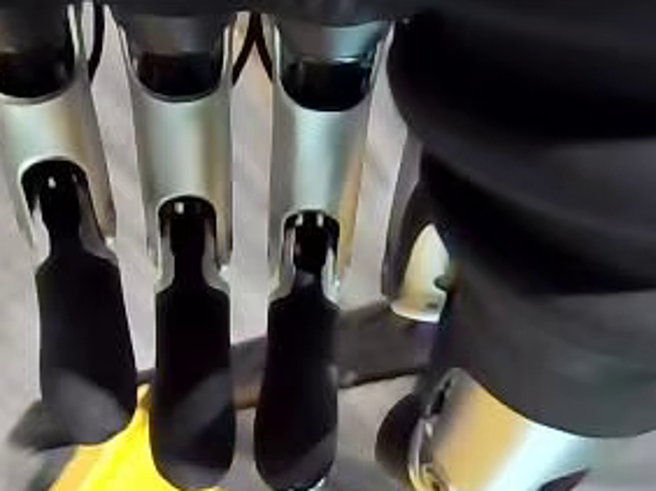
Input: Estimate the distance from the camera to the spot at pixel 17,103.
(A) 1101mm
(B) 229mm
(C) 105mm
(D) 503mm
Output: (C)
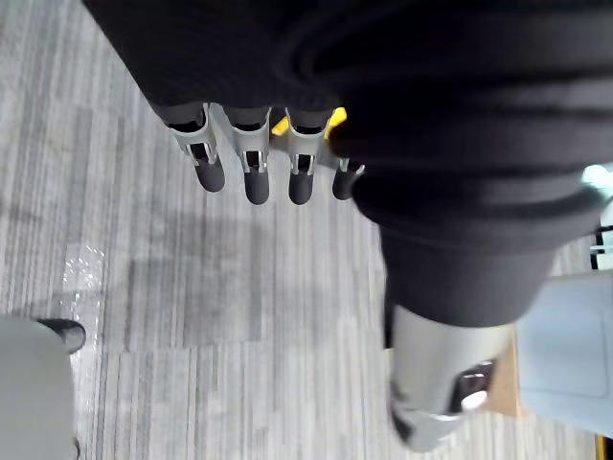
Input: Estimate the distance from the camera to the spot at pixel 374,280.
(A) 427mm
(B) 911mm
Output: (B)
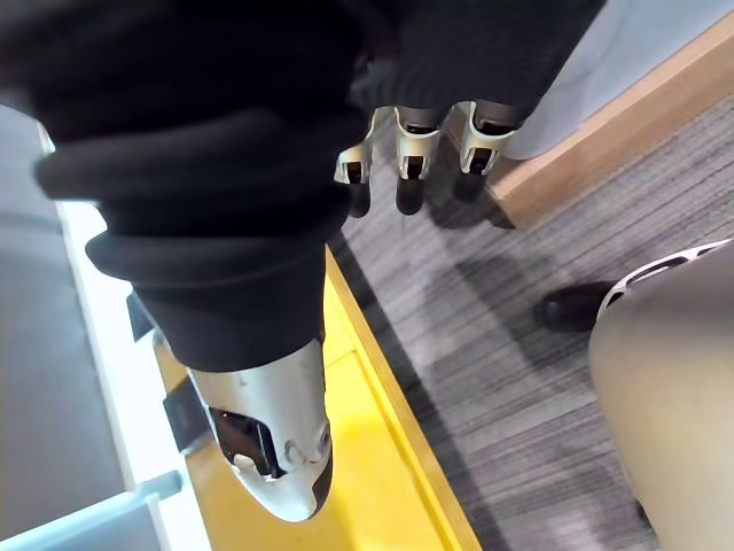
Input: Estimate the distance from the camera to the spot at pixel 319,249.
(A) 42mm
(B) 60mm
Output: (B)
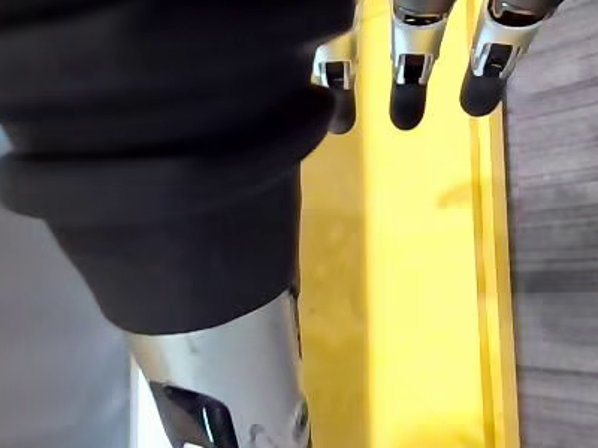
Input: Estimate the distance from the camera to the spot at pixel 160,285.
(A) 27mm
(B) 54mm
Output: (B)
